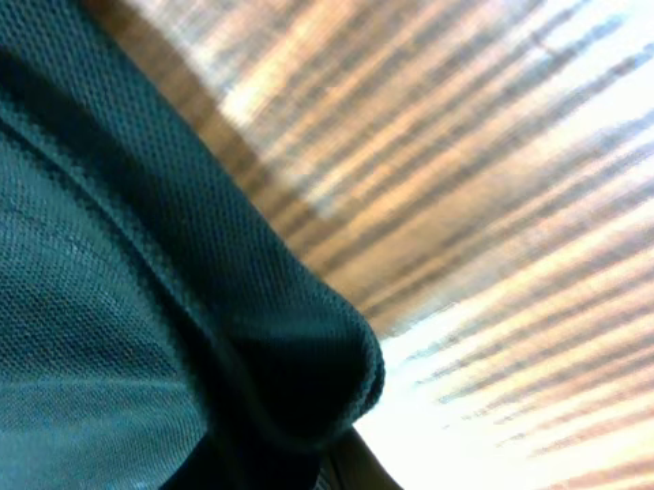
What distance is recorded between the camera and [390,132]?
6.1cm

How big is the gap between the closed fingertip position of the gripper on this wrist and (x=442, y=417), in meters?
0.04

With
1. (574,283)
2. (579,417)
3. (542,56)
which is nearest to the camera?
(542,56)

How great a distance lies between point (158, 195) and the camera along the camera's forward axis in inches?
2.69

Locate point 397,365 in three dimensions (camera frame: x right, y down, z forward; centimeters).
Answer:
(1.4, 2.4, 9.2)

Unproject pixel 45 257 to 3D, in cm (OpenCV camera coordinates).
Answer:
(-5.3, 0.2, 7.8)

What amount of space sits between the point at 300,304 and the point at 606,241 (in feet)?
0.16

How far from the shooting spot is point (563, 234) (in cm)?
7.2

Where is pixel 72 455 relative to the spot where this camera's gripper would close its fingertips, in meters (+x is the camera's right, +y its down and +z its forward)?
(-0.060, 0.024, 0.021)

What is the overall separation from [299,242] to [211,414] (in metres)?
0.04

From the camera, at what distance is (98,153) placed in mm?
66

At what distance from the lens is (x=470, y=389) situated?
3.79 inches

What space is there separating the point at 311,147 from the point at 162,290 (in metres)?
0.04

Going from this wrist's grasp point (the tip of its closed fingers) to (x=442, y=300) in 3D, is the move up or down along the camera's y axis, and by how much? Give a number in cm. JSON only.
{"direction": "up", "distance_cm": 2.5}

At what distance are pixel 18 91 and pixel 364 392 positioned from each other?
0.08 metres

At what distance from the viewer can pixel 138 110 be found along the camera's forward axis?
6.1 centimetres

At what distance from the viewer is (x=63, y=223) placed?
0.07 metres

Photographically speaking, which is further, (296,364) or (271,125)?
(296,364)

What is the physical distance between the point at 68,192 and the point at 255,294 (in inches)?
1.42

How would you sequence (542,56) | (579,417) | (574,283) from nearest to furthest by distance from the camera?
(542,56) → (574,283) → (579,417)

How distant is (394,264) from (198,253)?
3.3 centimetres

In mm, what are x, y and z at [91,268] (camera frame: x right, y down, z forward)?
(-44, 4, 78)

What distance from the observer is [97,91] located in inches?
2.36

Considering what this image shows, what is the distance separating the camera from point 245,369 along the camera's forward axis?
0.280ft

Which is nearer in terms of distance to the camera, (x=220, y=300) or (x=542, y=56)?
(x=542, y=56)

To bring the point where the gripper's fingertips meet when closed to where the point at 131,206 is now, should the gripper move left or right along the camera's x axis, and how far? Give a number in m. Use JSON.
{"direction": "left", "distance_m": 0.022}

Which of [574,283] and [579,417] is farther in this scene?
[579,417]
